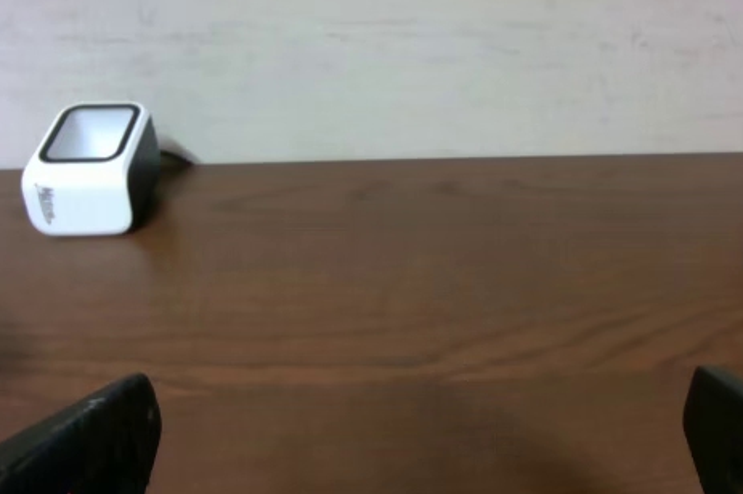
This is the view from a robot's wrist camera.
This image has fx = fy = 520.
Left or right of the claw is the scanner?
left
How far in the gripper's pointing direction does the scanner lie beyond the fingertips in m?
0.342 m
